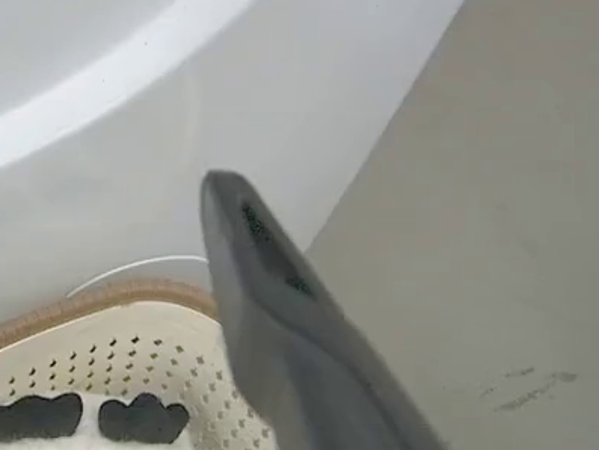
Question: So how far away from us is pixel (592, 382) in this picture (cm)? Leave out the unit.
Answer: 66.0

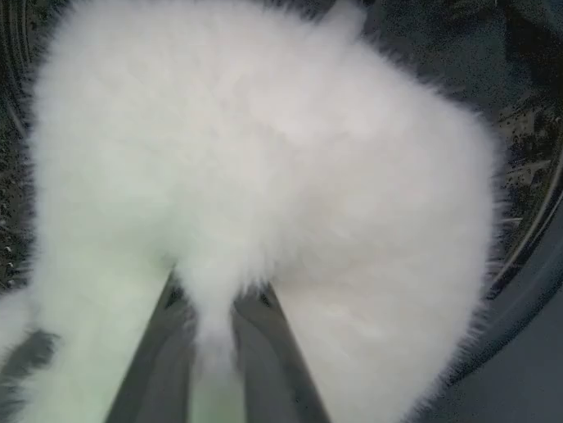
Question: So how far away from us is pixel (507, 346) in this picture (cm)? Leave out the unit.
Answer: 19.4

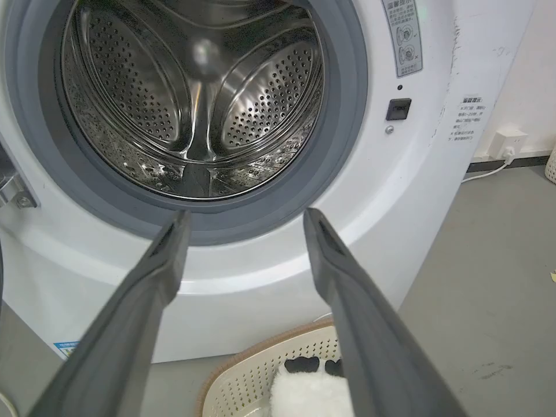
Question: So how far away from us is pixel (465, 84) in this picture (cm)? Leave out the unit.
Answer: 27.7

